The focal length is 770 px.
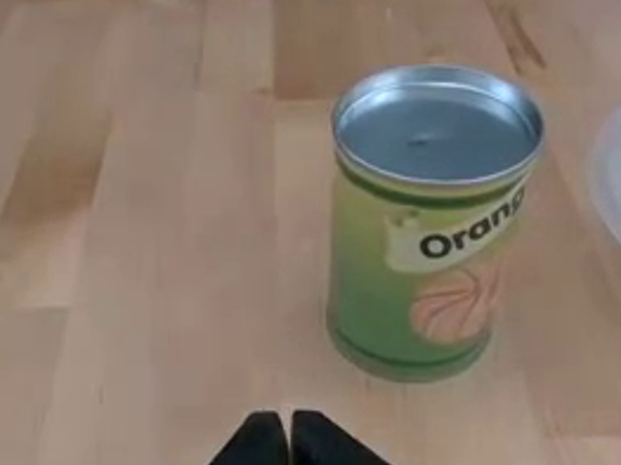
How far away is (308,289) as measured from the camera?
0.34m

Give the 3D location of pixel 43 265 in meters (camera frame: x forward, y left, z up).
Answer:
(0.352, 0.128, -0.015)

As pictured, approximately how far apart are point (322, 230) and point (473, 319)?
0.10 metres

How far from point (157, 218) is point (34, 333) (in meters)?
0.09

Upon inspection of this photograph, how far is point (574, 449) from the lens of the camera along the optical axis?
282mm

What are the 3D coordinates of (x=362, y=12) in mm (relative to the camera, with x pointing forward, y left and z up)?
(533, -32, 145)

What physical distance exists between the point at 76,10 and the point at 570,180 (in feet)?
1.17

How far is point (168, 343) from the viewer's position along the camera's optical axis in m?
0.32

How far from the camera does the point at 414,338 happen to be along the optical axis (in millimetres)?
289

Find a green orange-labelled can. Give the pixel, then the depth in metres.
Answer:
[438, 227], 0.254 metres

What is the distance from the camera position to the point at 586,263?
0.35 meters

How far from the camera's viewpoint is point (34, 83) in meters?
0.47

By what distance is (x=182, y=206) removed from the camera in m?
0.38

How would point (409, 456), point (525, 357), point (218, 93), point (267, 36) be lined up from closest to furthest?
point (409, 456), point (525, 357), point (218, 93), point (267, 36)

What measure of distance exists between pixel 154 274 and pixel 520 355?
0.529ft

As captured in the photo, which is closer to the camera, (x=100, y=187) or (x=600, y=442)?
(x=600, y=442)

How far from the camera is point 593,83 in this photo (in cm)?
46.6

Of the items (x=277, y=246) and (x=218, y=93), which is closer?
(x=277, y=246)
